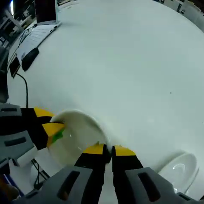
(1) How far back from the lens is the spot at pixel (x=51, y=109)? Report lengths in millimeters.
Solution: 189 mm
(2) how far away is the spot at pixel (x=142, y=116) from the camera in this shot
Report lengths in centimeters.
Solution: 15.4 cm
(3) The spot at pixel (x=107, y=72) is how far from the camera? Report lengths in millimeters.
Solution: 180 mm
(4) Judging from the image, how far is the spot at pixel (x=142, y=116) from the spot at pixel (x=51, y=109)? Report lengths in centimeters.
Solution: 19.9 cm
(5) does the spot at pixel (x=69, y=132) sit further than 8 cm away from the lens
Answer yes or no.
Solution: yes
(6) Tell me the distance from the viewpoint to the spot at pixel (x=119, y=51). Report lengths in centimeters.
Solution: 18.5 cm
